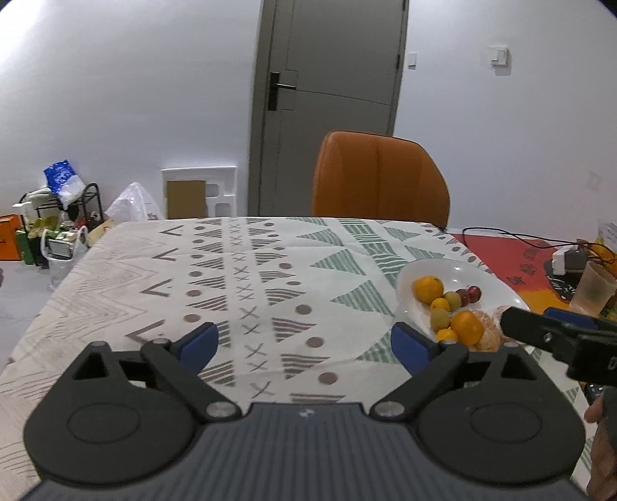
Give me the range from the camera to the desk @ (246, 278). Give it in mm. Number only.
372

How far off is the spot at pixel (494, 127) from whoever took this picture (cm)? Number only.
88.5

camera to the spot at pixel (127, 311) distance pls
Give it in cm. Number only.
28.5

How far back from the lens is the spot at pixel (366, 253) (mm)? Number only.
455

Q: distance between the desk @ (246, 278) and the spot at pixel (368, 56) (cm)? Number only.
167.2

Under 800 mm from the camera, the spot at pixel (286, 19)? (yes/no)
No.

